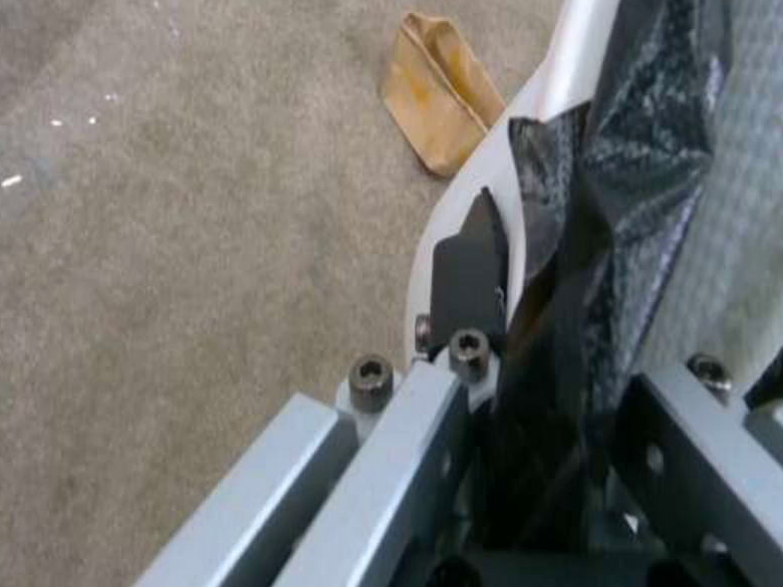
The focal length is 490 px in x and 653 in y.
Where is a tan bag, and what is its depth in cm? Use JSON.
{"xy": [435, 104], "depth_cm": 60.9}
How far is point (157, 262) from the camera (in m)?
0.415
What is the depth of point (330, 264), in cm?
49.0
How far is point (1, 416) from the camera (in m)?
0.326
